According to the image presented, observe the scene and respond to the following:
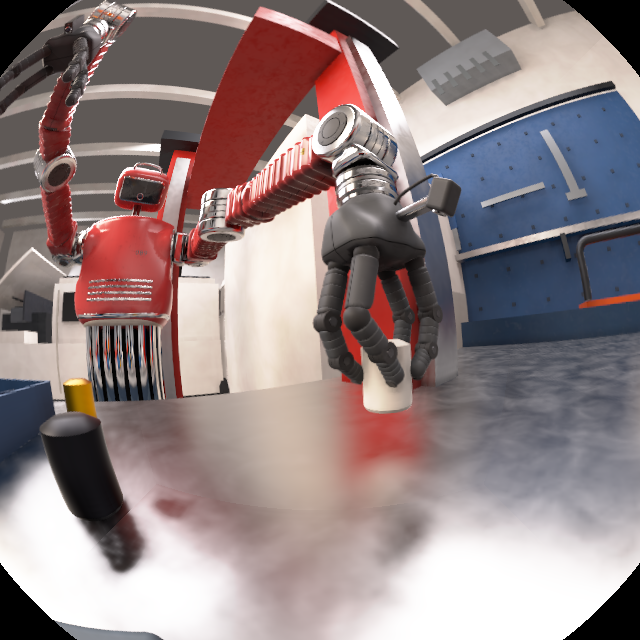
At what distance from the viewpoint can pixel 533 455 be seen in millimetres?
107

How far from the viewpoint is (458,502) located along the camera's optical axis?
0.09m

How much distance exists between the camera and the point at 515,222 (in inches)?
53.70

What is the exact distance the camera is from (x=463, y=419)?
21.3 cm

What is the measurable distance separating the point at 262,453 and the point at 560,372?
484 mm

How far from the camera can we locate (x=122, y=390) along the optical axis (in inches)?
19.24

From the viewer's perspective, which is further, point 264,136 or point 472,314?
point 472,314

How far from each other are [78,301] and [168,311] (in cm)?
29.4

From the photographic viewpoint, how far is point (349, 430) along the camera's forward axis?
0.23 meters

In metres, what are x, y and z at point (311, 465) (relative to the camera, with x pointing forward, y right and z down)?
(0.165, -0.007, 0.113)

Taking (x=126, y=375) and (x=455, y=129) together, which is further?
(x=455, y=129)

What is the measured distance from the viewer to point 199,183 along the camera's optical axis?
1.17m

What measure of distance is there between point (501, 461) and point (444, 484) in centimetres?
5.1

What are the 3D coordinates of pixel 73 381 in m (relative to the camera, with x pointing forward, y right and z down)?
(0.177, -0.298, 0.074)

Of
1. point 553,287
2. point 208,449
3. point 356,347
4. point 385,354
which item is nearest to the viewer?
point 385,354

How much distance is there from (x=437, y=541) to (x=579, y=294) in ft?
6.56

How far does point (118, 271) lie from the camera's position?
502 mm

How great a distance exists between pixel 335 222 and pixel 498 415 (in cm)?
25.5

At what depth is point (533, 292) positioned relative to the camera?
1.30 m

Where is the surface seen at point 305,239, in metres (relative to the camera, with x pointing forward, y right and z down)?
(1.017, -0.063, -0.352)

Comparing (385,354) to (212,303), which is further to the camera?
(212,303)

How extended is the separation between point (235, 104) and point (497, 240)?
1992mm

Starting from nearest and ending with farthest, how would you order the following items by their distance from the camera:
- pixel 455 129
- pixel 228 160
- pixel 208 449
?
pixel 208 449, pixel 228 160, pixel 455 129
